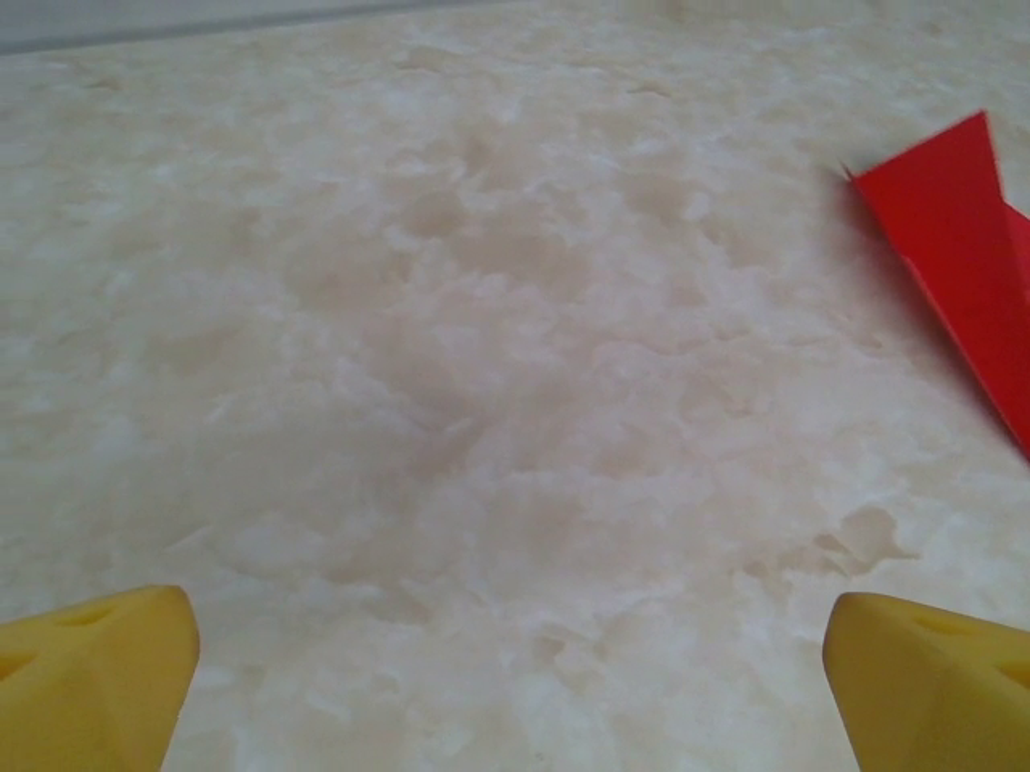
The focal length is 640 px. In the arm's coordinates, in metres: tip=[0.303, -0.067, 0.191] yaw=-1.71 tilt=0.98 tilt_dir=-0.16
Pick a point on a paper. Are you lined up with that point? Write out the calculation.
Paper: pixel (935, 200)
Where the gripper would land if lowered straight down: (491, 703)
Error right in the picture ≈ 0.229 m
Error up in the picture ≈ 0.238 m
Picture right, in the arm's axes = (cos(yaw), sin(yaw)) = (cos(-1.71), sin(-1.71)) = (-0.139, -0.990)
Picture up, in the arm's axes = (-sin(yaw), cos(yaw)) = (0.990, -0.139)
Move = error right × picture right + error up × picture up = 0.229 × (-0.139, -0.990) + 0.238 × (0.990, -0.139) = (0.204, -0.260) m
New position = tip + move = (0.303, -0.067) + (0.204, -0.260) = (0.507, -0.327) m
Length of the move = √(0.204² + (-0.260)²) = 0.330 m
Lined up (within 0.02 m)? 0.330 ≥ 0.02, so no
